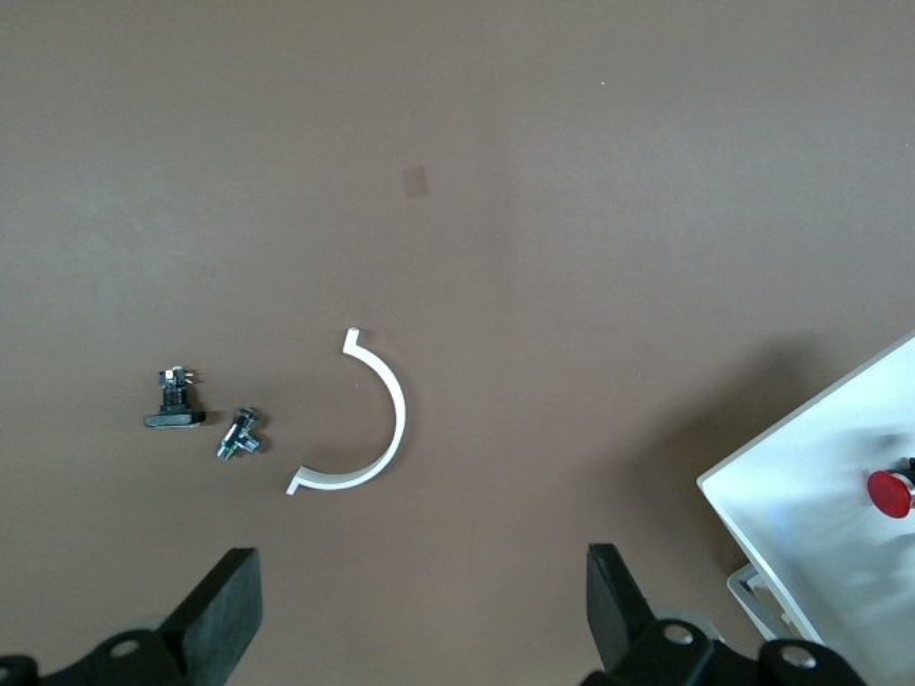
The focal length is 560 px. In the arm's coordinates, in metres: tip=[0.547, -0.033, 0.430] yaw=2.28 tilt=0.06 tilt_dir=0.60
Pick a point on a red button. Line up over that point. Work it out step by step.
Red button: pixel (888, 489)
Where the gripper would land: (455, 348)
Gap right in the image ≈ 0.348 m
Gap up in the image ≈ -0.094 m
Image right, in the arm's axes = (cos(yaw), sin(yaw)) = (cos(2.28), sin(2.28)) = (-0.651, 0.759)
Image up, in the arm's axes = (-sin(yaw), cos(yaw)) = (-0.759, -0.651)
Move = gap right × image right + gap up × image up = 0.348 × (-0.651, 0.759) + (-0.094) × (-0.759, -0.651) = (-0.155, 0.325) m
New position = tip + move = (0.547, -0.033) + (-0.155, 0.325) = (0.392, 0.292) m
Length of the move = √((-0.155)² + 0.325²) = 0.360 m
Lined up to begin with (within 0.02 m)? 0.360 ≥ 0.02, so no
